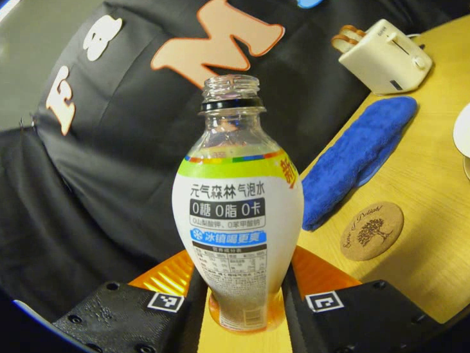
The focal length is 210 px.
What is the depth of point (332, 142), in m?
0.533
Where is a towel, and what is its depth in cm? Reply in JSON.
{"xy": [347, 165], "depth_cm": 31.7}
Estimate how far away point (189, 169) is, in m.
0.073
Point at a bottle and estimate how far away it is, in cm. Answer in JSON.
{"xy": [236, 189], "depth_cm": 6.6}
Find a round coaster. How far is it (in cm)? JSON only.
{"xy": [376, 226], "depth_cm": 19.0}
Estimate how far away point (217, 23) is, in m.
0.486
